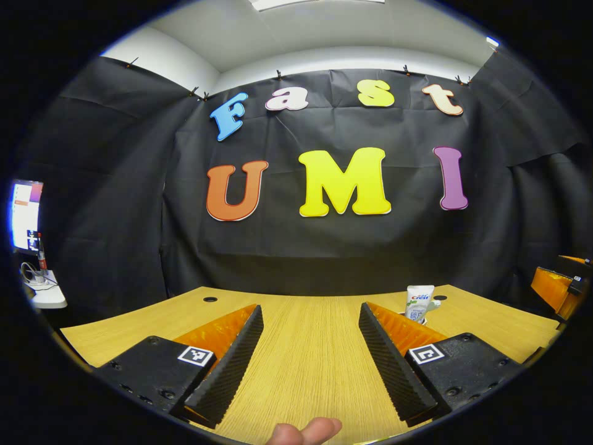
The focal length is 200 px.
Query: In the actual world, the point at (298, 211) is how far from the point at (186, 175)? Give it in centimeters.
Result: 43.8 centimetres
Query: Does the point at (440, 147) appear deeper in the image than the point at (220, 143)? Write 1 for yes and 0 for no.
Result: 0
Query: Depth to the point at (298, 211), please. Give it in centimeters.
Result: 53.6 centimetres
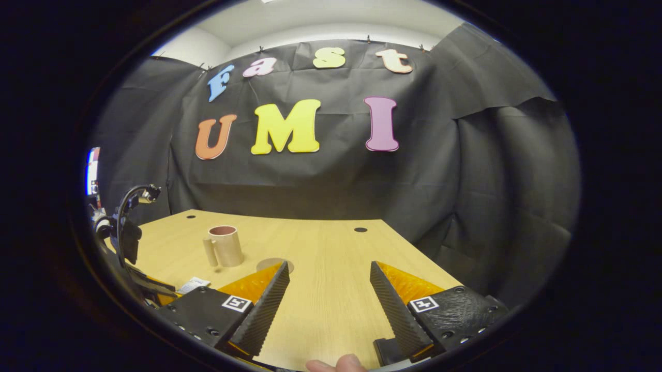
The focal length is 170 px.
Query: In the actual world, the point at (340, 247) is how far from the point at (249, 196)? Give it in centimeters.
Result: 58.8 centimetres
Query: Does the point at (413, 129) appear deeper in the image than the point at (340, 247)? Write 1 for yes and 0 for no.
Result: 1
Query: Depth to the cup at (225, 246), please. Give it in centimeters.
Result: 33.9 centimetres
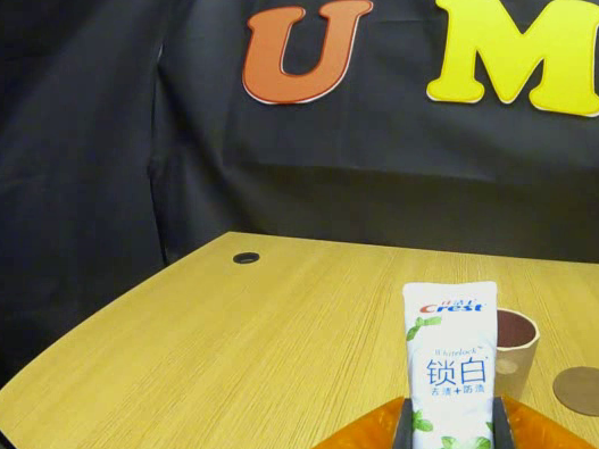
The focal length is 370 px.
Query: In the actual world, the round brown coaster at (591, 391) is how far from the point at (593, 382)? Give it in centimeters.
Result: 1.7 centimetres
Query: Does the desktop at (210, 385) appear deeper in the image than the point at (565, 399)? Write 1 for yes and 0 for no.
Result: 1
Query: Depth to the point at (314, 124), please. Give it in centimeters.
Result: 71.9 centimetres
